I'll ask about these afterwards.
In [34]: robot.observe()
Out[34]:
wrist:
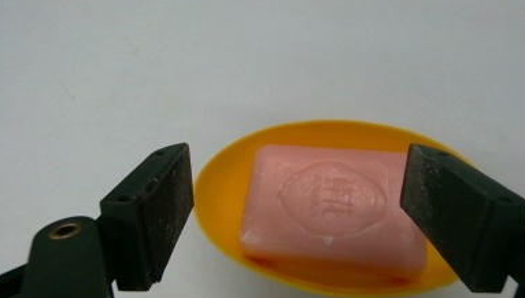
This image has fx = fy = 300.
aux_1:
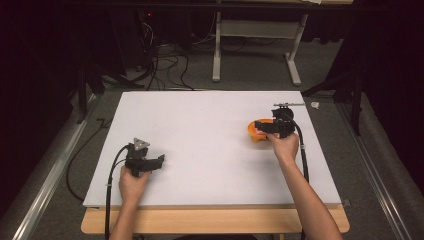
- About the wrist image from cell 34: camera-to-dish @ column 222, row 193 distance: 14.9 cm.
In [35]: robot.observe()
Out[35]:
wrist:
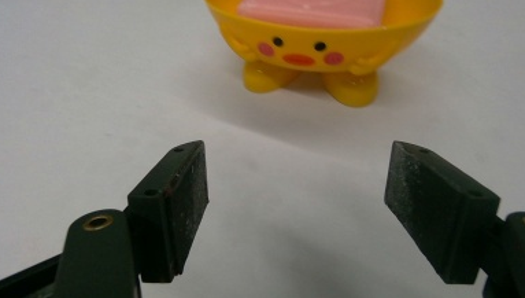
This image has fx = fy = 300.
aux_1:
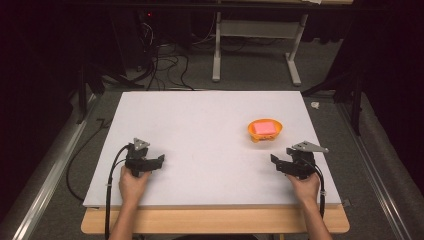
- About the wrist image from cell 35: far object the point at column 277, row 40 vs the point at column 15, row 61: The point at column 15, row 61.
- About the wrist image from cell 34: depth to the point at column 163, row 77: 26.4 cm.
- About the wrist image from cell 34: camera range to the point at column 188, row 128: 23.2 cm.
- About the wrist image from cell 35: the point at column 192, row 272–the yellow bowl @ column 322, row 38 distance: 12.2 cm.
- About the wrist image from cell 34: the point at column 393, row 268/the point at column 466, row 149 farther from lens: The point at column 466, row 149.
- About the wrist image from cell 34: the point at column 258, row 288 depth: 16.7 cm.
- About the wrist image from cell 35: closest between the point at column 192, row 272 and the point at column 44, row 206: The point at column 192, row 272.
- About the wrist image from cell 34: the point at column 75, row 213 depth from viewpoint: 21.8 cm.
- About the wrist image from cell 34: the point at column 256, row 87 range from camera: 23.6 cm.
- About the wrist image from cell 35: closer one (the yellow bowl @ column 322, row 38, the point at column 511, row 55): The yellow bowl @ column 322, row 38.
